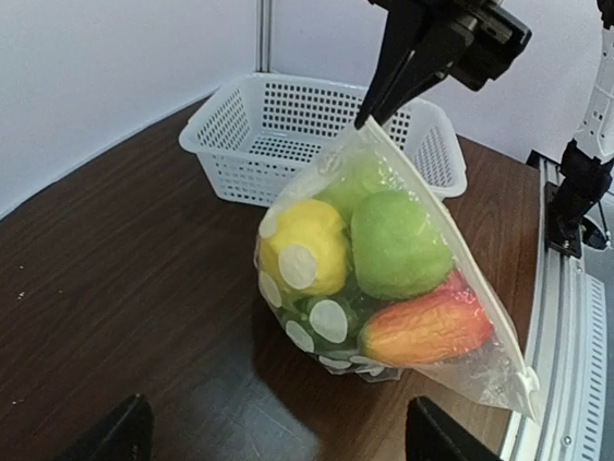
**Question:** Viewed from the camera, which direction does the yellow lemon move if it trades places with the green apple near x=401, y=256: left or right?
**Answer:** Right

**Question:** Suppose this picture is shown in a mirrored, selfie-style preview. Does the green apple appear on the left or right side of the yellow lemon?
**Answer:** Left

